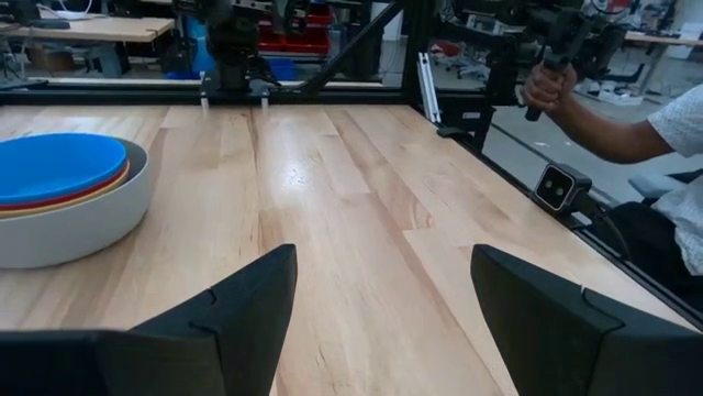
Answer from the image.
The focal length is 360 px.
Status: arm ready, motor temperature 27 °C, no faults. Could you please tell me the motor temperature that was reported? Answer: 27 °C
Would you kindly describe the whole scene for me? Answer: A wooden tabletop fills most of the view, with a stack of nested bowls on the left and two dark gripper fingers in the foreground. On the right, a person is holding a black handle beside the table. Other workbenches and equipment can be seen in the background.
If you measured straight from the grey outer bowl at (66, 224) to the light blue bowl at (55, 166) with a ruler, what would you get (mm)? Answer in a sentence. Answer: A string stretched from the grey outer bowl at (66, 224) to the light blue bowl at (55, 166) would measure 127 millimetres.
how far is it the table at (330, 220) to the point at (285, 276)
Answer in mm. Answer in a sentence. Answer: Measured point to point, the table at (330, 220) and the point at (285, 276) are 295 millimetres apart.
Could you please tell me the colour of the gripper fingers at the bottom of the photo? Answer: The gripper fingers are black.
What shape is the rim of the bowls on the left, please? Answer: Round
distance from camera to the light blue bowl at (55, 166) (mm)? Answer in a sentence. Answer: The distance from the camera to the light blue bowl at (55, 166) is 353 millimetres.
